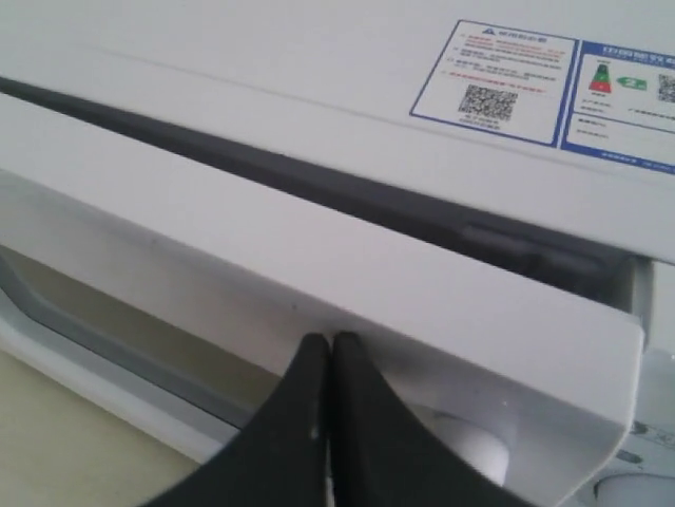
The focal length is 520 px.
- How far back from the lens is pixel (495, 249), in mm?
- 145 millimeters
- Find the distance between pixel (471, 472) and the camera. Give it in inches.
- 2.6 inches
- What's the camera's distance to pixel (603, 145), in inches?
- 6.1 inches
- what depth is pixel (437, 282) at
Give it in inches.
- 4.6 inches
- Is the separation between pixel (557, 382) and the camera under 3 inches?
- no
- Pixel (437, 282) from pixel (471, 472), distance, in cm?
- 5.4 centimeters
